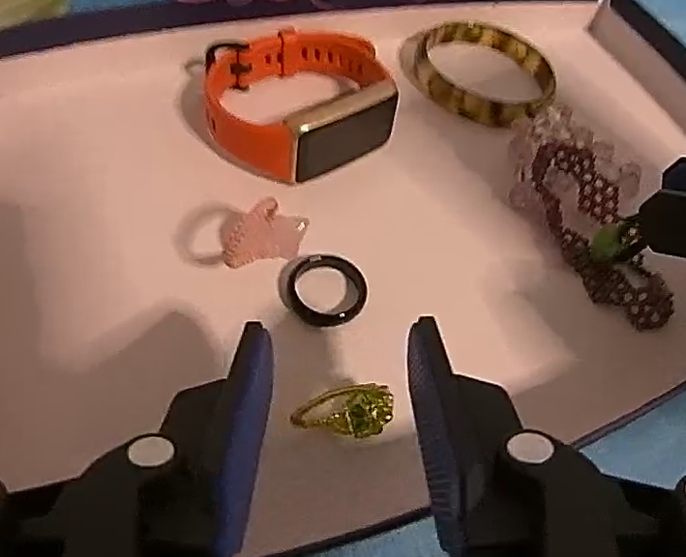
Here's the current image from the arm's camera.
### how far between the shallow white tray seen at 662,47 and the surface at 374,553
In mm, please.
252 millimeters

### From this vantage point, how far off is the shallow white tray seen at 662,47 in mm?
242 millimeters

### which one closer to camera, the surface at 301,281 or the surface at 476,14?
The surface at 301,281

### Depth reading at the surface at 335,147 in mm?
185 millimeters

